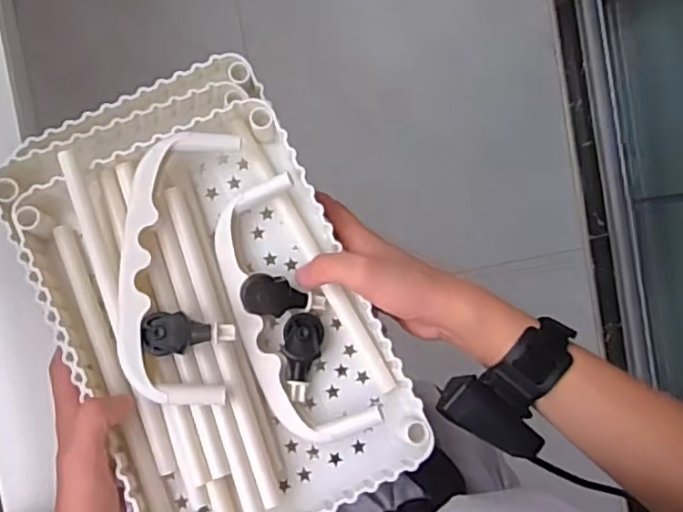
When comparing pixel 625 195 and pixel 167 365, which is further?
pixel 625 195

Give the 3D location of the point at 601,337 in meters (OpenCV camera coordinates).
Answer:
(0.698, 0.219, 1.722)

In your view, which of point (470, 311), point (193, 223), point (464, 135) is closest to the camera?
point (470, 311)

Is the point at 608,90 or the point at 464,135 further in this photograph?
the point at 464,135

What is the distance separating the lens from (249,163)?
484 millimetres

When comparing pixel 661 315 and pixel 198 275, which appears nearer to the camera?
pixel 198 275

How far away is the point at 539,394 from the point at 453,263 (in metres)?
1.467

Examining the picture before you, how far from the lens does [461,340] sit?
0.439 metres

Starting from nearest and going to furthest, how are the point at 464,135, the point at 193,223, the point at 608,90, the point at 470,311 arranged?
1. the point at 470,311
2. the point at 193,223
3. the point at 608,90
4. the point at 464,135

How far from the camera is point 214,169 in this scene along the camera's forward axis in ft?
1.598

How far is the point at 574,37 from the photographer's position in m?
1.678

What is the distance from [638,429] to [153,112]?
0.407 metres

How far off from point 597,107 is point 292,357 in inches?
57.63

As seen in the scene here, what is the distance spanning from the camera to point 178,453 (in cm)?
43.4

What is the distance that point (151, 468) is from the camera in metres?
0.433

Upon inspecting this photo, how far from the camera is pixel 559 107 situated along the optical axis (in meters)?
1.664

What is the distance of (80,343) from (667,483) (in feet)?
1.289

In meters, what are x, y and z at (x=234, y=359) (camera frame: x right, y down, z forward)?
(-0.073, 0.071, 0.440)

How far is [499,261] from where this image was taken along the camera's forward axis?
1800 mm

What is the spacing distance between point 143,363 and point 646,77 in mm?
1708

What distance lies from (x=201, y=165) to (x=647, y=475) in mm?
370

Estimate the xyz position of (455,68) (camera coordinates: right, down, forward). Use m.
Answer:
(0.322, -0.527, 1.805)

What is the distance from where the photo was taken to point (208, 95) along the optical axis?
20.18 inches
